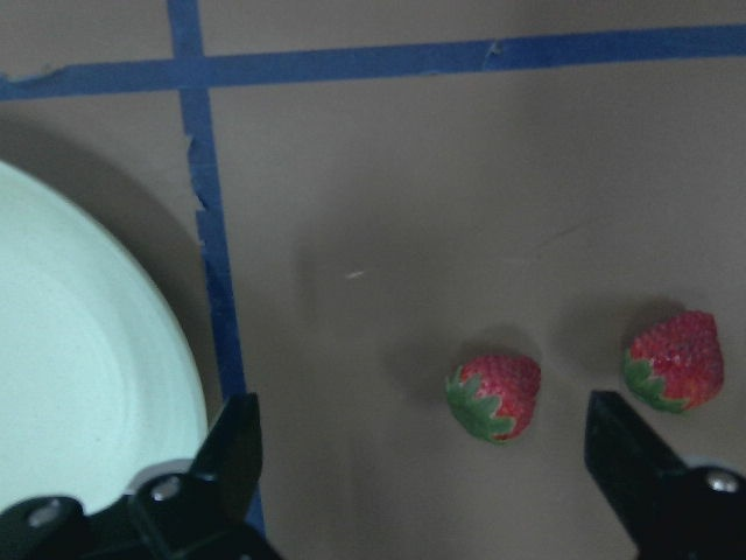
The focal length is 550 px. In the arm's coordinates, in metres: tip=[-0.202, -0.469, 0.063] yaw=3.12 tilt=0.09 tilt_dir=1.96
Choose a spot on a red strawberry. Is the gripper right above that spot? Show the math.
Red strawberry: at (491, 391)
Spot straight below the gripper: (410, 339)
Error right in the image ≈ 0.026 m
Error up in the image ≈ -0.010 m
Image right, in the arm's axes = (cos(yaw), sin(yaw)) = (cos(3.12), sin(3.12)) = (-1.000, 0.022)
Image up, in the arm's axes = (-sin(yaw), cos(yaw)) = (-0.022, -1.000)
Move = error right × image right + error up × image up = 0.026 × (-1.000, 0.022) + (-0.010) × (-0.022, -1.000) = (-0.026, 0.011) m
Goal = tip + move = (-0.202, -0.469) + (-0.026, 0.011) = (-0.228, -0.458) m
Distance to move = √((-0.026)² + 0.011²) = 0.028 m
Lined up (within 0.02 m)? 0.028 ≥ 0.02, so no
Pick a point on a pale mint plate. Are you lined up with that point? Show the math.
Pale mint plate: at (101, 401)
Spot straight below the gripper: (410, 339)
Error right in the image ≈ -0.118 m
Error up in the image ≈ -0.020 m
Image right, in the arm's axes = (cos(yaw), sin(yaw)) = (cos(3.12), sin(3.12)) = (-1.000, 0.022)
Image up, in the arm's axes = (-sin(yaw), cos(yaw)) = (-0.022, -1.000)
Move = error right × image right + error up × image up = -0.118 × (-1.000, 0.022) + (-0.020) × (-0.022, -1.000) = (0.118, 0.017) m
Goal = tip + move = (-0.202, -0.469) + (0.118, 0.017) = (-0.084, -0.452) m
Distance to move = √(0.118² + 0.017²) = 0.119 m
Lined up (within 0.02 m)? 0.119 ≥ 0.02, so no
